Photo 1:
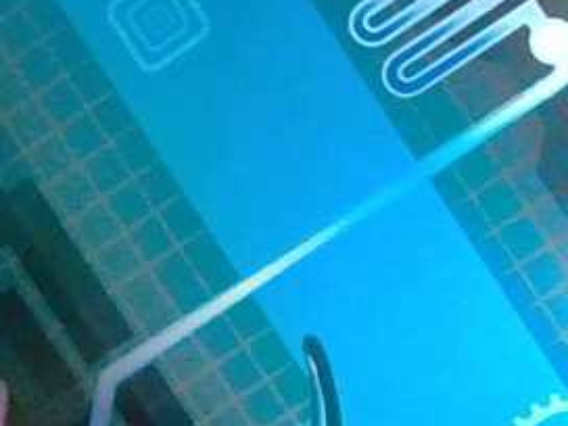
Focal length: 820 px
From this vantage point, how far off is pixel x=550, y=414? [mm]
707 millimetres

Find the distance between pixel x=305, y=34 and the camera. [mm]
722 millimetres

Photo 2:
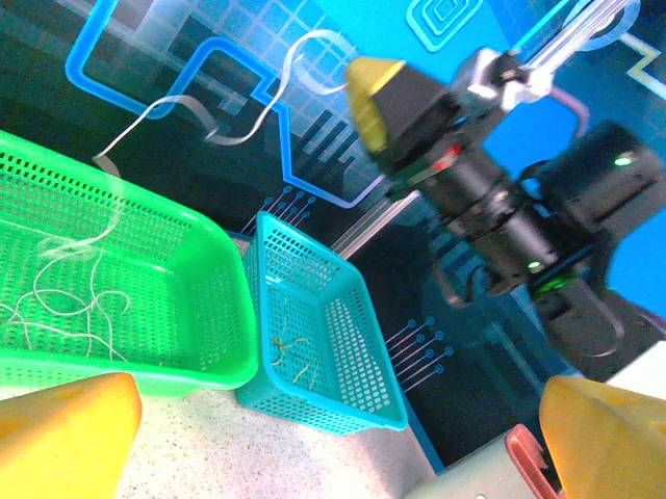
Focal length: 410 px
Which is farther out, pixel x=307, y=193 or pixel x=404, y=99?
pixel x=307, y=193

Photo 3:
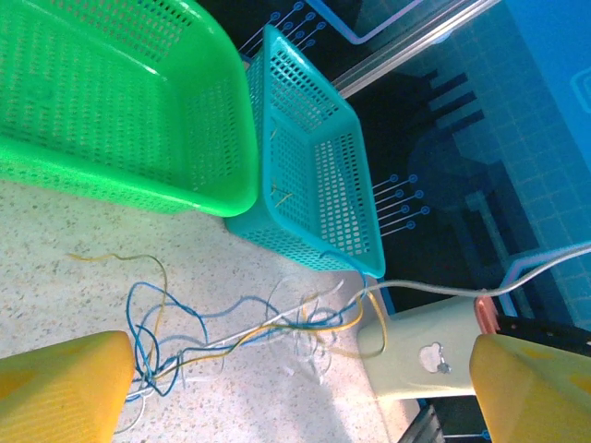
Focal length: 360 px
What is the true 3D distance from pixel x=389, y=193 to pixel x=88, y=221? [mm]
626 millimetres

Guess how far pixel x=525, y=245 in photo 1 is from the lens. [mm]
705 millimetres

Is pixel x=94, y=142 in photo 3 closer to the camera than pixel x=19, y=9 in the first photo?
yep

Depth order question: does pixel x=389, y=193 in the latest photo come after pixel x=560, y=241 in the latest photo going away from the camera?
yep

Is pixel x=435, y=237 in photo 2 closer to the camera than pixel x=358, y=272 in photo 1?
nope

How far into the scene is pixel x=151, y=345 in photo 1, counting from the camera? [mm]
747 millimetres

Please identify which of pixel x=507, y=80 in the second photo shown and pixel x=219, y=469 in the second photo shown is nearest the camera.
pixel x=507, y=80 in the second photo shown

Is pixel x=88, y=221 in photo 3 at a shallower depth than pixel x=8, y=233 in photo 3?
nope

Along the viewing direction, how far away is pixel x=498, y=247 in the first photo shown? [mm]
708 millimetres

